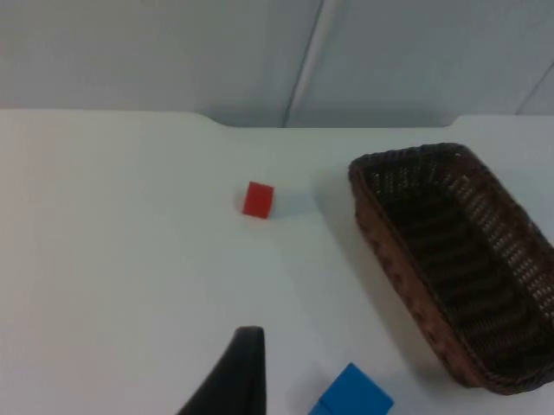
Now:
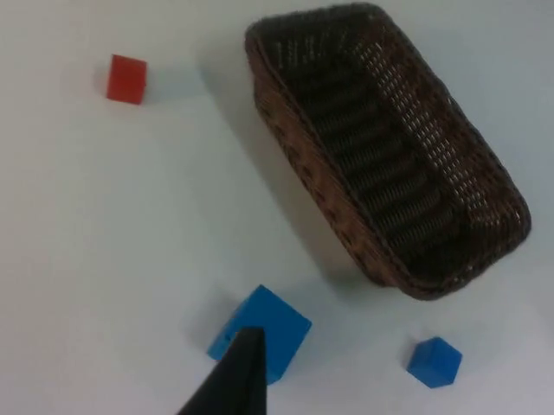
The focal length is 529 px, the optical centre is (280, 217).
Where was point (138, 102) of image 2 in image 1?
[266, 217]
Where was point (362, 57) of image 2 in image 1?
[450, 187]
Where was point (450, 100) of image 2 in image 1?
[530, 223]
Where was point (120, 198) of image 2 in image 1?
[245, 288]
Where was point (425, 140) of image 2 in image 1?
[509, 258]
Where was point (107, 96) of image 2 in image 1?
[243, 212]
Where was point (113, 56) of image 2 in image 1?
[250, 183]
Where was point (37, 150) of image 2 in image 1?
[190, 248]
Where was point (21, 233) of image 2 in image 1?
[173, 308]
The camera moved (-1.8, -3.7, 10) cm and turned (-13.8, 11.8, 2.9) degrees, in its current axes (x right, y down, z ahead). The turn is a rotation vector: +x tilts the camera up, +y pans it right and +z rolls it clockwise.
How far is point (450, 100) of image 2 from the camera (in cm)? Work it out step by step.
Match in image 1: (530, 223)
Lens distortion: small
Corrected for the turn = (530, 223) rotated by (13.8, -11.8, -2.9) degrees = (408, 88)
Parallax in x = 408 - 450 = -42 px
Pixels from centre = 408 - 280 = 128 px
Depth = (focal length × move right - pixels from centre × move ahead) / parallax = (529 × (-1.8) - 128 × 10) / (-42) = (-952.2 - 1280) / (-42) = -2232.2 / (-42) = 53.1 cm
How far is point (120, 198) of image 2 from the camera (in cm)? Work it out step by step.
Match in image 1: (245, 288)
Lens distortion: small
Corrected for the turn = (245, 288) rotated by (13.8, -11.8, -2.9) degrees = (133, 164)
Parallax in y = 164 - 198 = -34 px
Pixels from centre = 164 - 217 = -53 px
Depth = (focal length × move down - pixels from centre × move ahead) / parallax = (529 × (-3.7) - (-53) × 10) / (-34) = (-1957.3 - (-530)) / (-34) = -1427.3 / (-34) = 42.0 cm
